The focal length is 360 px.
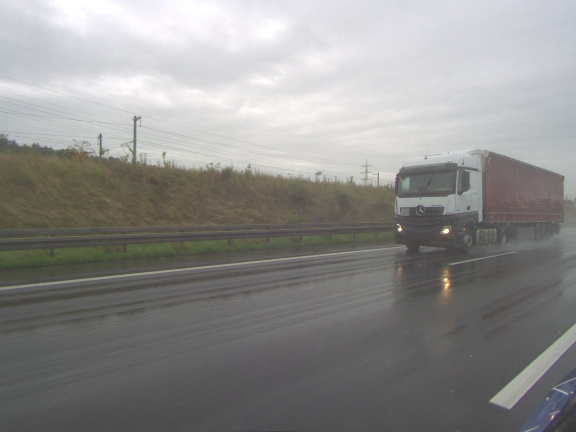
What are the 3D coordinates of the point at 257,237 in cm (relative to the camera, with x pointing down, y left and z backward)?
(94, 136, -1594)

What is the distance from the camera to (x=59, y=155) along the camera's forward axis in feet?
59.3

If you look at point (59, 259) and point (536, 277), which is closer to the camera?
point (536, 277)

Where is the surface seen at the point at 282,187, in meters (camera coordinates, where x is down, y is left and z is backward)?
(-1.90, 0.39, -25.03)

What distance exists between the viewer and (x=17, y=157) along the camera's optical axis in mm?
16322

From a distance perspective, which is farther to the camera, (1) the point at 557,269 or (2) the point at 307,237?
(2) the point at 307,237

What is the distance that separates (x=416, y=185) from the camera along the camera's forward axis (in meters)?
15.5

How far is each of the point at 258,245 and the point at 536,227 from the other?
575 inches

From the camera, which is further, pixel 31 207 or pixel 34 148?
pixel 34 148

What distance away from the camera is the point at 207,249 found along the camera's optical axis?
1279 cm

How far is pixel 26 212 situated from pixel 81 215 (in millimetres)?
1813

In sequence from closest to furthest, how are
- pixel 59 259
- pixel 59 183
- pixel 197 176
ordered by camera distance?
1. pixel 59 259
2. pixel 59 183
3. pixel 197 176

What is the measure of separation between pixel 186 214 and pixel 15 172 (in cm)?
716

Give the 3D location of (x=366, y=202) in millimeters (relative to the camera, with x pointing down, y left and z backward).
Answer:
(-1053, -6361, -29289)

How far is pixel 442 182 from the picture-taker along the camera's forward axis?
597 inches

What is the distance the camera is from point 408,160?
48.0 ft

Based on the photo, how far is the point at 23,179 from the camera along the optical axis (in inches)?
565

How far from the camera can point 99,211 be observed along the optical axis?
48.3 feet

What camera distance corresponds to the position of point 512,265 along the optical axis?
10410 millimetres

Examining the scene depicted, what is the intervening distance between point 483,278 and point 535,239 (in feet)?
39.8

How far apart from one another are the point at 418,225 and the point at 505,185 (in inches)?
207

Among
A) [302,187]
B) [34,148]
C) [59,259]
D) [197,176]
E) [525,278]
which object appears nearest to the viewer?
[525,278]

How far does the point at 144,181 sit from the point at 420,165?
1332 cm
